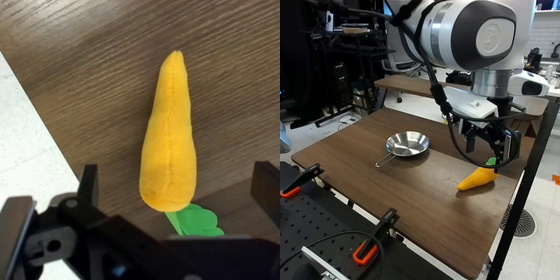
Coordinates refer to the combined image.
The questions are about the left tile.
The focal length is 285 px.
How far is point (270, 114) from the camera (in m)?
0.220
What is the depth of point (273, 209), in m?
0.134
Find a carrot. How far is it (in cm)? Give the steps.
Pixel: (170, 148)
Edge pixels: (146, 130), (192, 132)
Span in pixels = sqrt((192 - 146)^2 + (132 - 130)^2) = 46 px
Real span: about 3.1 cm
Depth = focal length * real span / span in pixels = 285 * 3.1 / 46 = 19.2 cm
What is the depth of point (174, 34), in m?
0.203
